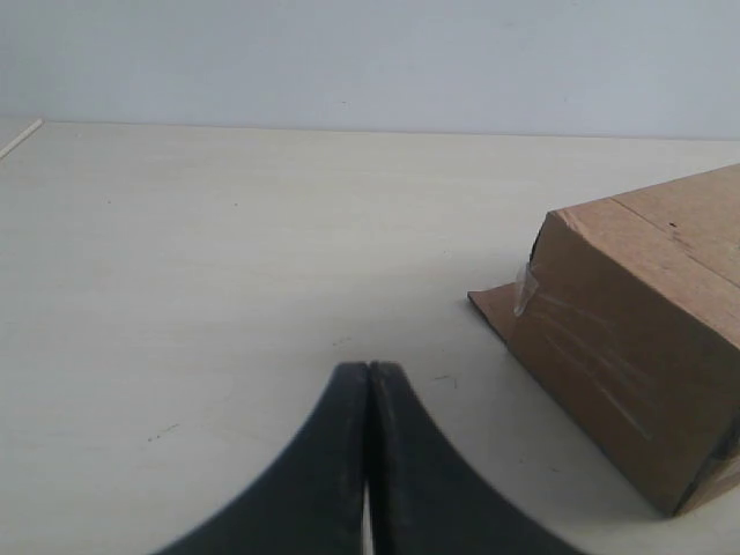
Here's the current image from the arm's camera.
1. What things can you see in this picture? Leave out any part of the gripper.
A brown box on a pale, flat surface
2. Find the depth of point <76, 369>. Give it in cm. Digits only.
34
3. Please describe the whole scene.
A brown cardboard box sits at the right side of a pale, mostly empty surface with a few small dark marks on it. A plain, light wall is behind the surface. The dark, pointed shape of the gripper comes up from the bottom of the view.
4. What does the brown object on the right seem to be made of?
Cardboard, with some clear tape
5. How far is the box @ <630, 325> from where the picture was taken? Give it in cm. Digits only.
28
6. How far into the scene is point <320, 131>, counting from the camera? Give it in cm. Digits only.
64
